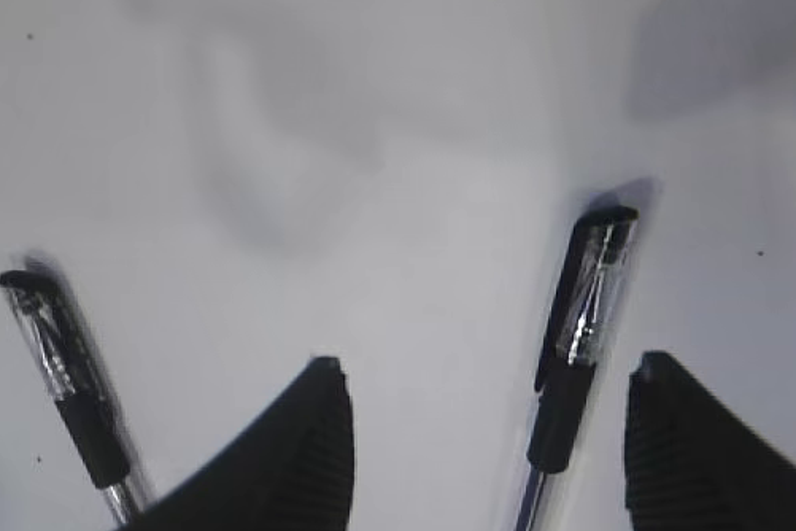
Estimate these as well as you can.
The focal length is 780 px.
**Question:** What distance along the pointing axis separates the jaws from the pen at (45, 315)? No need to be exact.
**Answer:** 94 mm

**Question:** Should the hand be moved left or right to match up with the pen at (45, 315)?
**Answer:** Left

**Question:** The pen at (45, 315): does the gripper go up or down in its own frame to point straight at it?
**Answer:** Down

